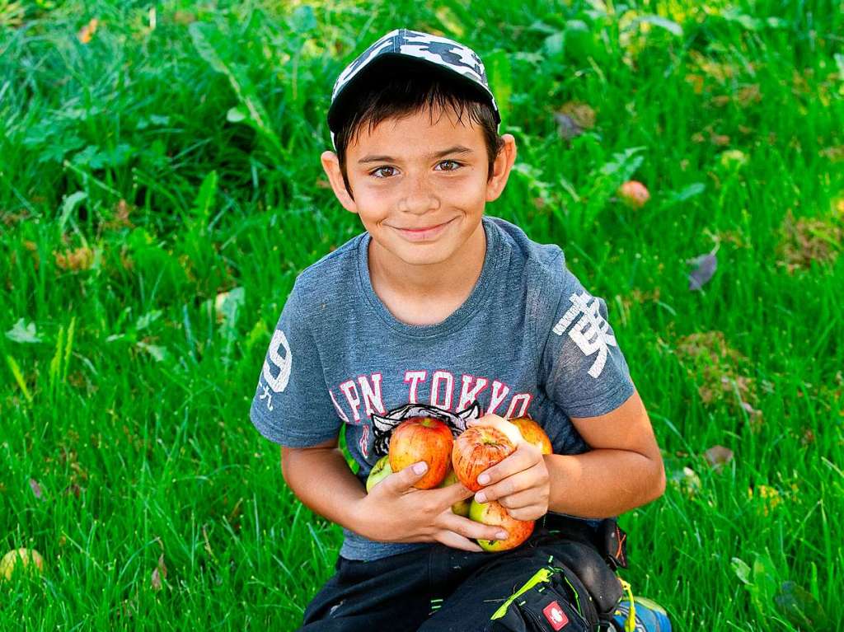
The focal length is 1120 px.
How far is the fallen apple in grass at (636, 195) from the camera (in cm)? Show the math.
Endpoints: (623, 182), (646, 202)
Actual size ≈ 10.5 cm
Apparent size = √((646 - 623)² + (202 - 182)²) = 30 px
Distance = focal length × actual size / apparent size = 1120 × 10.5 / 30 = 392.0 cm
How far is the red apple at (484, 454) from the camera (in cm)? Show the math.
Endpoints: (512, 429), (462, 485)
Actual size ≈ 13.2 cm
Apparent size = √((512 - 462)² + (485 - 429)²) = 75 px
Distance = focal length × actual size / apparent size = 1120 × 13.2 / 75 = 197.1 cm
